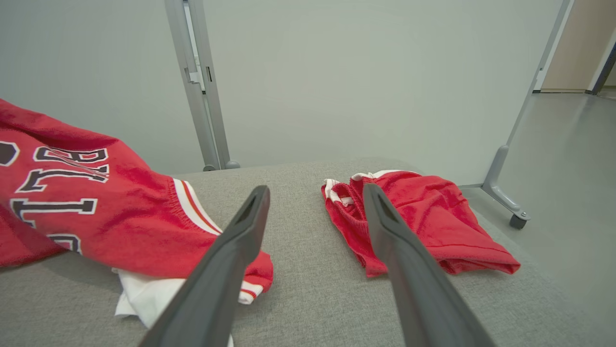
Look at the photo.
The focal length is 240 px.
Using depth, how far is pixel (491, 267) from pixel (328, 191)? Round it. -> Around 19 cm.
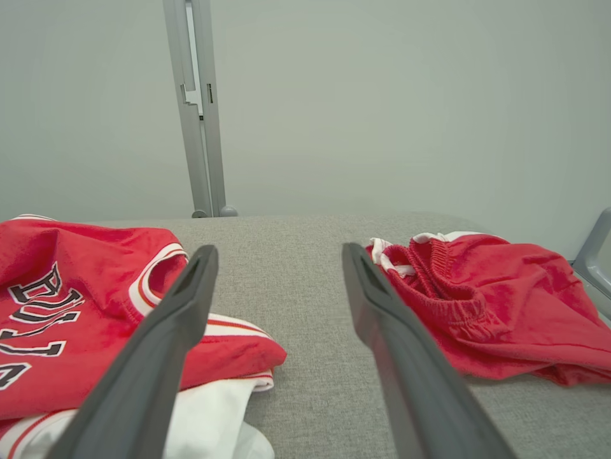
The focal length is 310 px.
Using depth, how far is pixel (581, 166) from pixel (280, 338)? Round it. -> Around 88 cm.
